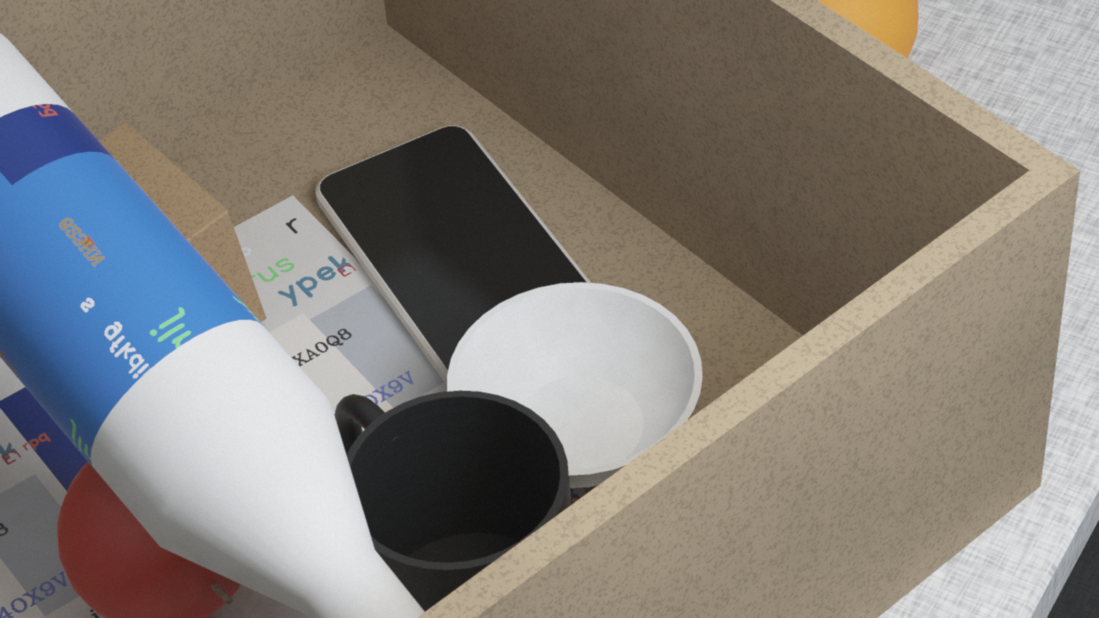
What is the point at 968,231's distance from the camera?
33.90 inches

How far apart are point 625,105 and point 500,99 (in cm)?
10.1

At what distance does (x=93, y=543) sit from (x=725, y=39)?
0.301m

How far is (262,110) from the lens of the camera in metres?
1.169

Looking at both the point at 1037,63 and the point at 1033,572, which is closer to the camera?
the point at 1033,572

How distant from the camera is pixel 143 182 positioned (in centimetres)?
104.0

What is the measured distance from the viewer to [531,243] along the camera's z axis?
3.579ft

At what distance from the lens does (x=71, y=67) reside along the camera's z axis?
3.553ft

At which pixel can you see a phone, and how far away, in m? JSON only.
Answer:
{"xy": [442, 235], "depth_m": 1.097}

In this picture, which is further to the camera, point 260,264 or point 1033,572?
point 260,264

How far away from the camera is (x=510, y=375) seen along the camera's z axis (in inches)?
40.63

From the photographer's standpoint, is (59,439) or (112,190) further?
(59,439)

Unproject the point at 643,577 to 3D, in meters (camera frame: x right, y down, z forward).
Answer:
(0.030, 0.085, 0.823)

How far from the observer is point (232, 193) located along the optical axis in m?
1.134

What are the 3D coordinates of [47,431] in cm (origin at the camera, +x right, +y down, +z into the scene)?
(-20.2, 4.9, 104.7)

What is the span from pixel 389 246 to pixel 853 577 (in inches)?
10.63

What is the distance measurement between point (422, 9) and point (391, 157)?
0.257 feet

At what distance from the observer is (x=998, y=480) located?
971 millimetres
